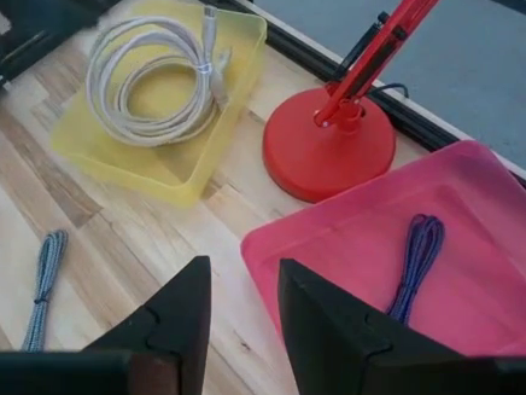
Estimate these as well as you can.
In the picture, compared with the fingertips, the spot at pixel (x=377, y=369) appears lower.
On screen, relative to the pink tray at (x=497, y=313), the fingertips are higher.
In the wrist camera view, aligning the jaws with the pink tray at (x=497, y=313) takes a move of 26 cm to the right and 17 cm down.
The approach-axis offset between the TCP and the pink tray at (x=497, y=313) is 21 cm.
